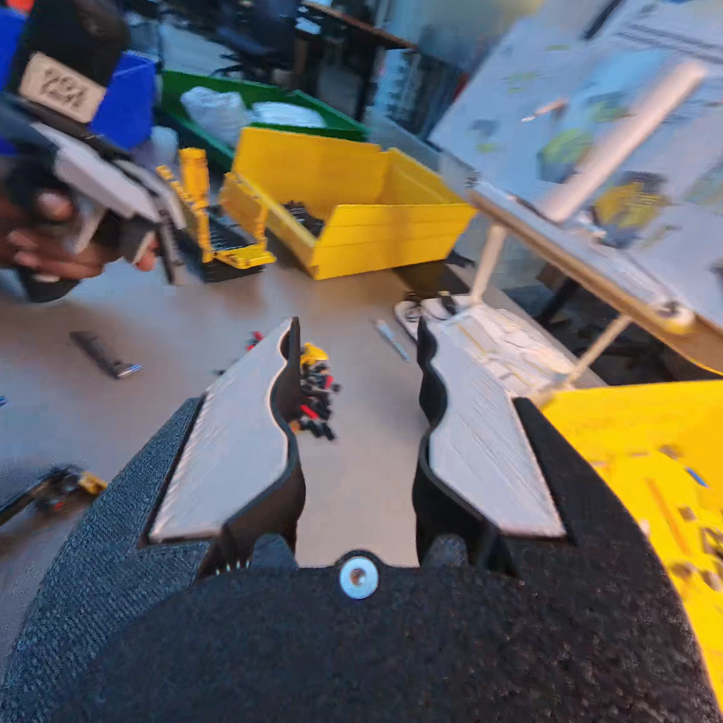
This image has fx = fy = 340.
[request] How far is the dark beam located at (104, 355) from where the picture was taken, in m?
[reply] 0.258 m
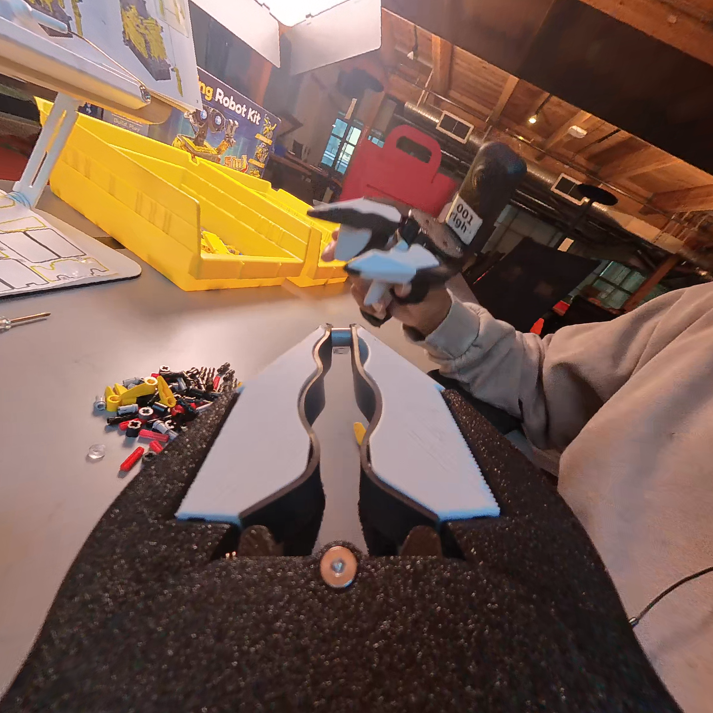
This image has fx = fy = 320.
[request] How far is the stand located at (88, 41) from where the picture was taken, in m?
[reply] 0.244 m
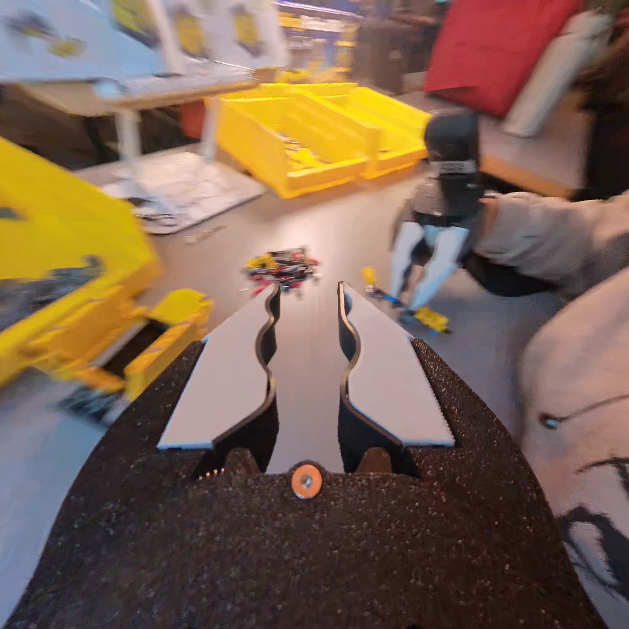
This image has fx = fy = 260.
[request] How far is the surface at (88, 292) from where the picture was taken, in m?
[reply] 0.245 m
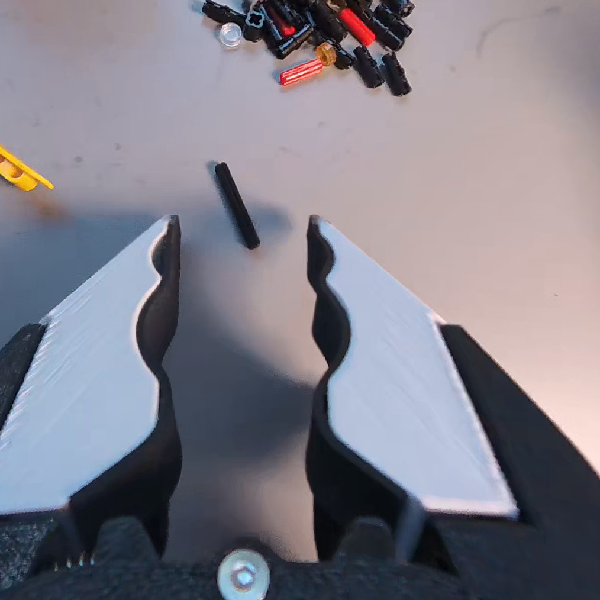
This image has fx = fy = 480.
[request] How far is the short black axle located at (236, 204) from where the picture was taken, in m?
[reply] 0.157 m
